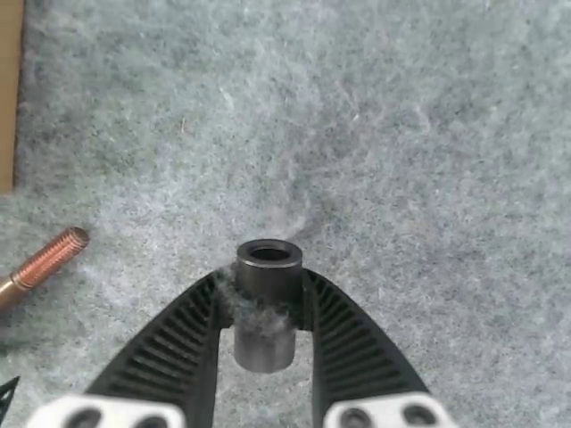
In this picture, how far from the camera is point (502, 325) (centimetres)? 16.5cm.
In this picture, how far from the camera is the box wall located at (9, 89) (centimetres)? 14.8cm.
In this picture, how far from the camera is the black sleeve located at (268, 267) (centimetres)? 11.3cm.
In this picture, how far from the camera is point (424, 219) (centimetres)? 15.9cm.
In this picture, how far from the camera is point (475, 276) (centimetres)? 16.3cm.
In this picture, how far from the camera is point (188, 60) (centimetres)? 15.2cm.
